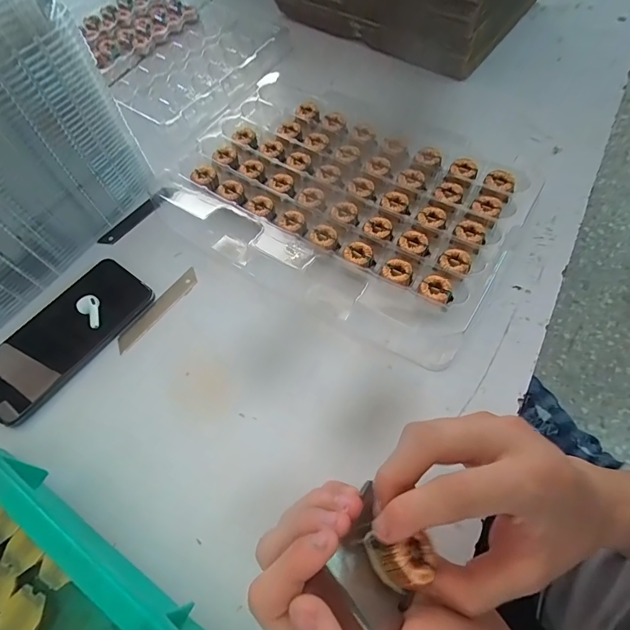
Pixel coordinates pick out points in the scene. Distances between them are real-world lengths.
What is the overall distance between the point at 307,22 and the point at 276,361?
1.739ft

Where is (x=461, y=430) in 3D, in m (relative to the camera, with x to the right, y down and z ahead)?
(0.072, 0.057, 0.190)

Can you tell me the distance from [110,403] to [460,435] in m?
0.283

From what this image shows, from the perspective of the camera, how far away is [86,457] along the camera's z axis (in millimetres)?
307

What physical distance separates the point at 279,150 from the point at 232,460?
0.317 metres

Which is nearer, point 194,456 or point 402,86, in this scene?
point 194,456

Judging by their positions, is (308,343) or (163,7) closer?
(308,343)

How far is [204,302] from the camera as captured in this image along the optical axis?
1.201 feet

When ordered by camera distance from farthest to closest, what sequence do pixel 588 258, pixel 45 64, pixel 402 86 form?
pixel 588 258
pixel 402 86
pixel 45 64

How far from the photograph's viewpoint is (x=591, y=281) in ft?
3.666

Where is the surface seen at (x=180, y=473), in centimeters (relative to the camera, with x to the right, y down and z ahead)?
(-10.4, 12.3, 30.0)

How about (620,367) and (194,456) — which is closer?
(194,456)

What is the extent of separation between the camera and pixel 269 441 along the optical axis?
31.1 centimetres

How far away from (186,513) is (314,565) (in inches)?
6.23

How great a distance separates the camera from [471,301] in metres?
0.324

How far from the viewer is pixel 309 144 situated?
0.426 m

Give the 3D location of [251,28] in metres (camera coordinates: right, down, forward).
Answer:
(-0.092, -0.412, 0.559)

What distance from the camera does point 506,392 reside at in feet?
1.026

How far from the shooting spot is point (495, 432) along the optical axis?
189 mm

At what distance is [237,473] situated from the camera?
11.84 inches

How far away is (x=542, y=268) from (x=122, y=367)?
1.295 ft

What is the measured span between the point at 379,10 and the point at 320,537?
1.942ft

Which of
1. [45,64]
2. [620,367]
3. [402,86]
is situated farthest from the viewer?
[620,367]
